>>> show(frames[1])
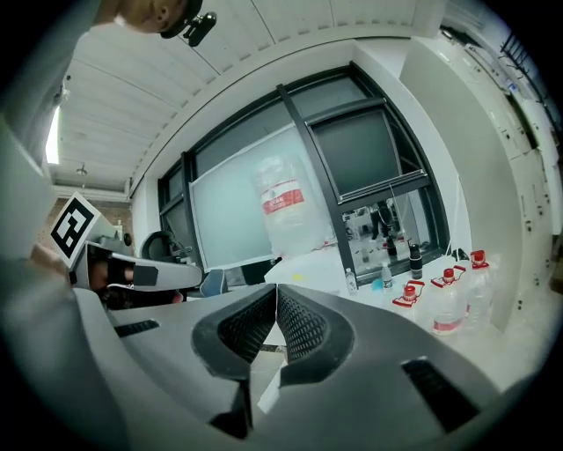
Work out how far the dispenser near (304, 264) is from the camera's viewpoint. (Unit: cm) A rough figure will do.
45 centimeters

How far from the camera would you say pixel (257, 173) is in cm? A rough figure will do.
56 centimeters

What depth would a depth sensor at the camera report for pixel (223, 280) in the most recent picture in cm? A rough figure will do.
101 centimeters

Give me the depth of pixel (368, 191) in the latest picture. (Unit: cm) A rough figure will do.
89 centimeters

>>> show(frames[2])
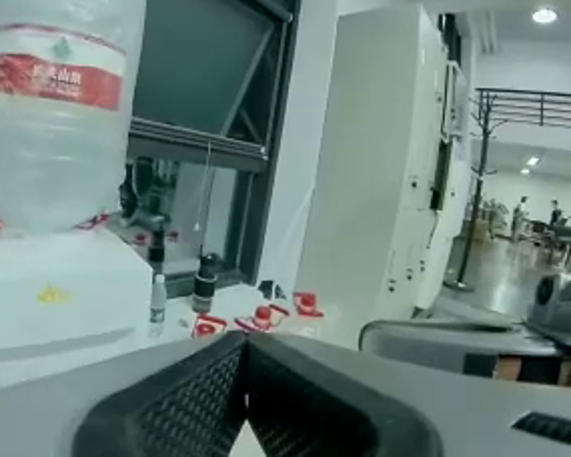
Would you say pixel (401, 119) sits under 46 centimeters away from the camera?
No

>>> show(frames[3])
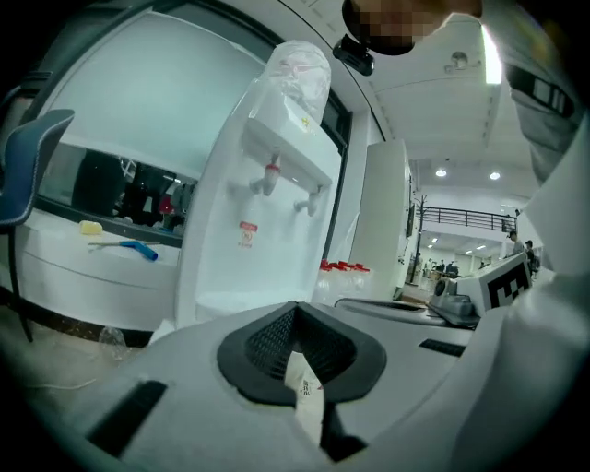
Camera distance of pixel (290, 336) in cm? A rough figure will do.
9 centimeters

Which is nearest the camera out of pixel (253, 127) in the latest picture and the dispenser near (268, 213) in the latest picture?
Pixel (253, 127) in the latest picture

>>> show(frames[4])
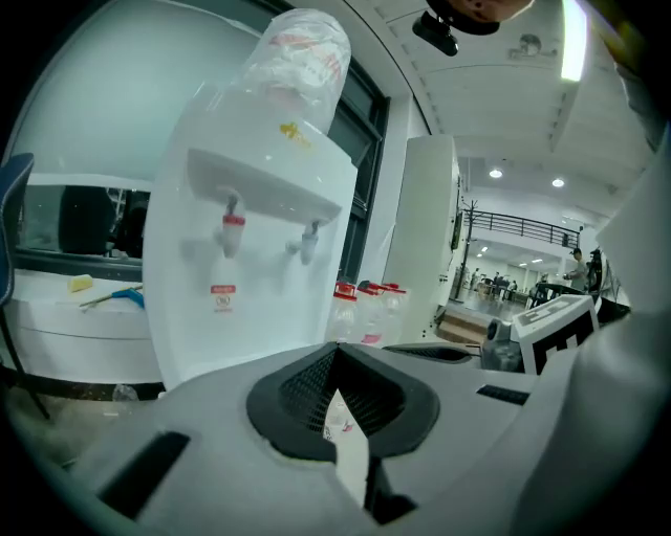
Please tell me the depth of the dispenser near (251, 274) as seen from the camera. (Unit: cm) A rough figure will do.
22 centimeters

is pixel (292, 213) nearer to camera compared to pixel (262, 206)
No

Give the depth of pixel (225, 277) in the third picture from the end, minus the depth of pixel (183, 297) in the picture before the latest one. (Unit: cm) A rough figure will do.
144 centimeters

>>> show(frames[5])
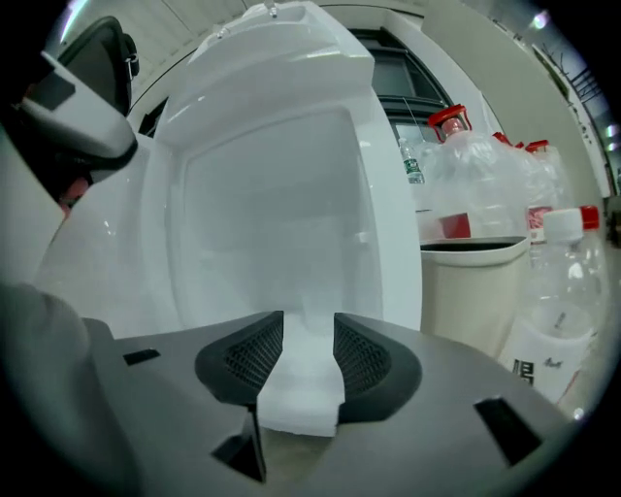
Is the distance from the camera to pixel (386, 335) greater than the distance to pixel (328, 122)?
No

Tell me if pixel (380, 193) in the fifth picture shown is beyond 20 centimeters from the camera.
No

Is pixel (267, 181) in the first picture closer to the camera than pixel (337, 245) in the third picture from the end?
Yes

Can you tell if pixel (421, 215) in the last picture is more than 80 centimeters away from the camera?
No

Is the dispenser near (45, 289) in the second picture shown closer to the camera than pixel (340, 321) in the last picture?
No

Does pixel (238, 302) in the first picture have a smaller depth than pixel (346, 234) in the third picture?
Yes

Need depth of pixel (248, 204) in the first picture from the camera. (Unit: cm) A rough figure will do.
133 centimeters

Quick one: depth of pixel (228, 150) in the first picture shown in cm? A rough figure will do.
146 centimeters

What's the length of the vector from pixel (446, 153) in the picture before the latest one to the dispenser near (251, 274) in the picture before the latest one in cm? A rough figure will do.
151 centimeters

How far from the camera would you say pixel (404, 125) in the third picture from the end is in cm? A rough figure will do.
160 centimeters

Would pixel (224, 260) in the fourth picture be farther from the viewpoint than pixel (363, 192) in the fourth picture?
No

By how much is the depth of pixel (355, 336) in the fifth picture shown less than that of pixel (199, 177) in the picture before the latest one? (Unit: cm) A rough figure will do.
6 centimeters

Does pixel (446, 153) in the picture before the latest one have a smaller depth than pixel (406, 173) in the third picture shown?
Yes

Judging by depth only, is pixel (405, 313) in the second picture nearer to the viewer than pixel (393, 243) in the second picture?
No

